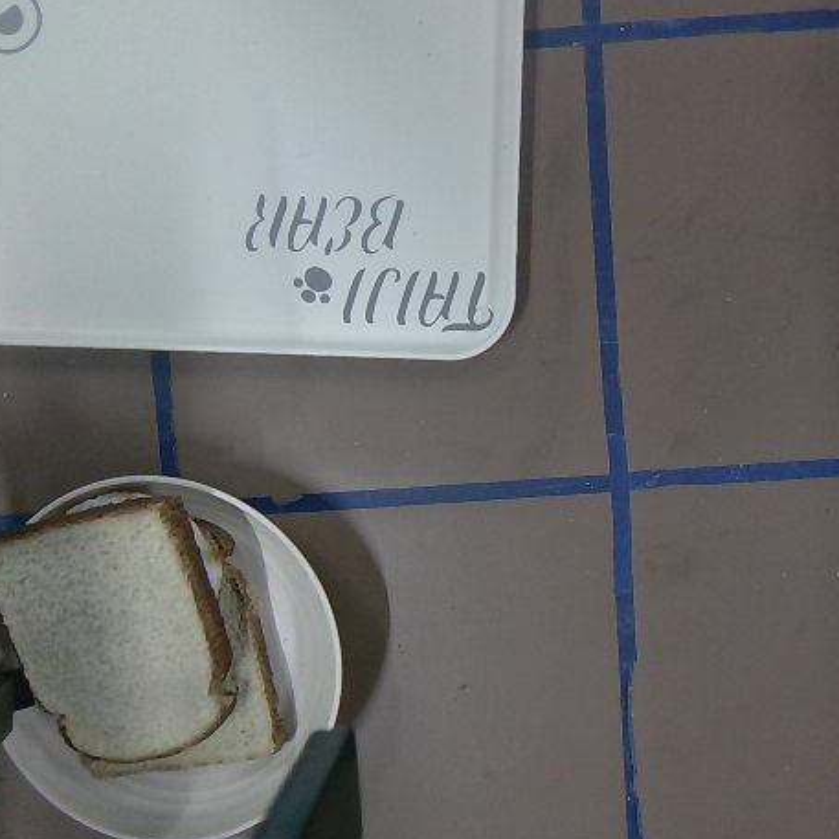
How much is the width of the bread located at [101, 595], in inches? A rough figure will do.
4 inches

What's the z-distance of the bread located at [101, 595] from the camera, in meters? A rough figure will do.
0.43 meters

